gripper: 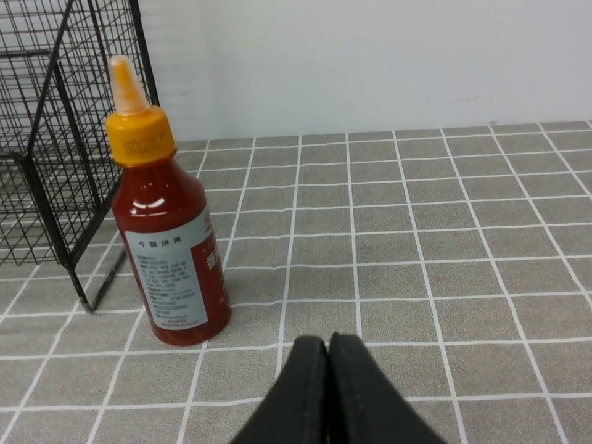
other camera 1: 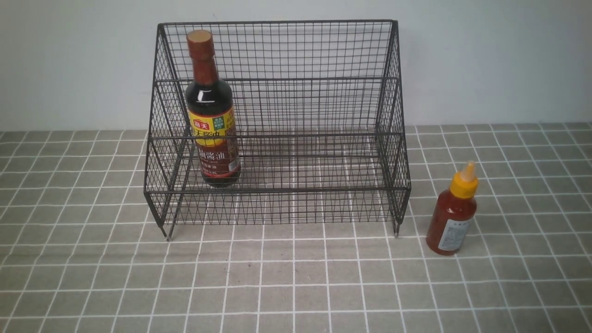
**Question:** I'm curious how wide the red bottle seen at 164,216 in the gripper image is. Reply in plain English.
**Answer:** 5.1 centimetres or so.

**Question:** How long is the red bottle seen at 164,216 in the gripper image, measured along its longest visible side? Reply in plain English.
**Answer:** About 17.6 centimetres, I think.

